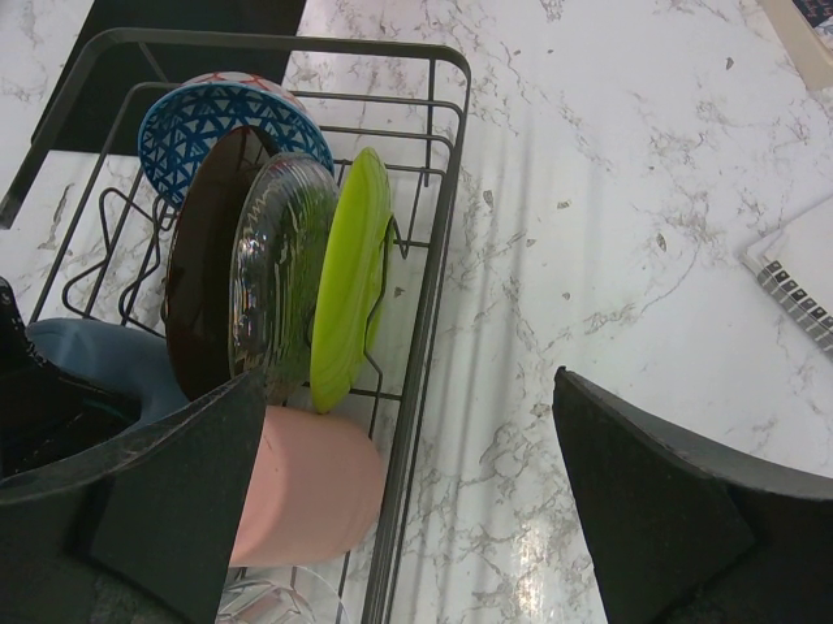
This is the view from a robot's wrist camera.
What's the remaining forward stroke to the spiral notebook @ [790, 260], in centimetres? About 16.3 centimetres, forward only.
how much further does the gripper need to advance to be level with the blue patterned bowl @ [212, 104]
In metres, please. Close to 0.200 metres.
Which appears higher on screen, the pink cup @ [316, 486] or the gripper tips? In the shot, the gripper tips appear higher than the pink cup @ [316, 486].
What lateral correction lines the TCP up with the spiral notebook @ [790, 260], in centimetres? Probably 25.5 centimetres right.
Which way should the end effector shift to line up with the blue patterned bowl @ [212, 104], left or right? left
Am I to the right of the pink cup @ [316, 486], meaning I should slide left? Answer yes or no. yes
